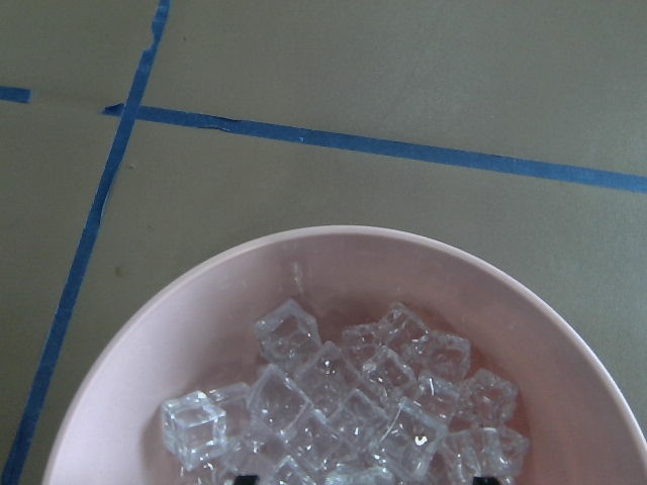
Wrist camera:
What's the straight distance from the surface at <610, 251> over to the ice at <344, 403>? 17.2 centimeters
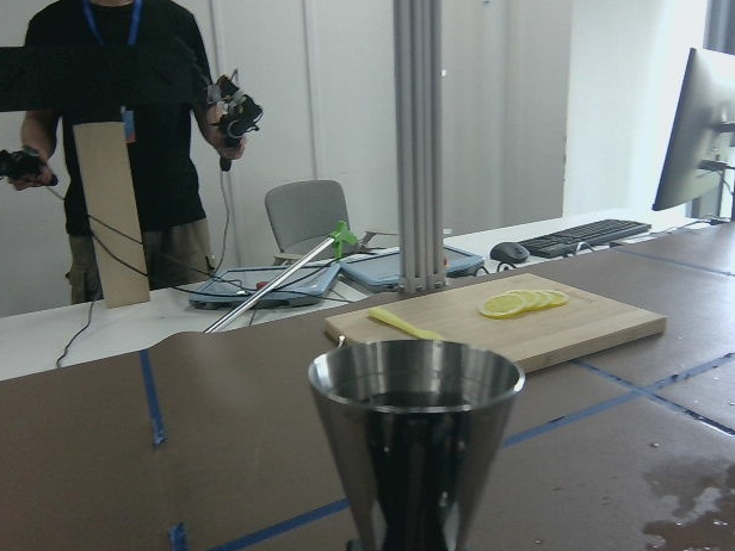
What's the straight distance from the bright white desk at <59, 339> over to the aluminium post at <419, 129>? 79.3 centimeters
